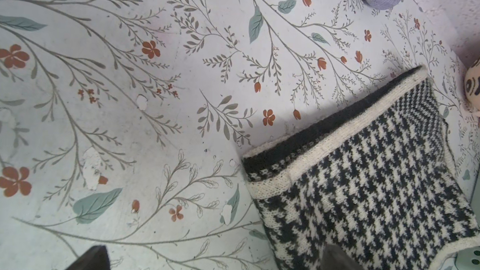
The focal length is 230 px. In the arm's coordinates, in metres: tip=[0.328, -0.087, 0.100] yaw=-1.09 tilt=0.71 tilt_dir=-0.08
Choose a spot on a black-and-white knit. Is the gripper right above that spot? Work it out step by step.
Black-and-white knit: at (353, 184)
Going straight down, the gripper lands at: (170, 211)
Error right in the picture ≈ 0.198 m
Error up in the picture ≈ 0.010 m
Picture right, in the arm's axes = (cos(yaw), sin(yaw)) = (cos(-1.09), sin(-1.09)) = (0.462, -0.887)
Picture up, in the arm's axes = (-sin(yaw), cos(yaw)) = (0.887, 0.462)
Move = error right × picture right + error up × picture up = 0.198 × (0.462, -0.887) + 0.010 × (0.887, 0.462) = (0.100, -0.171) m
Target = tip + move = (0.328, -0.087) + (0.100, -0.171) = (0.428, -0.258) m
Length of the move = √(0.100² + (-0.171)²) = 0.198 m
Lined up (within 0.02 m)? 0.198 ≥ 0.02, so no
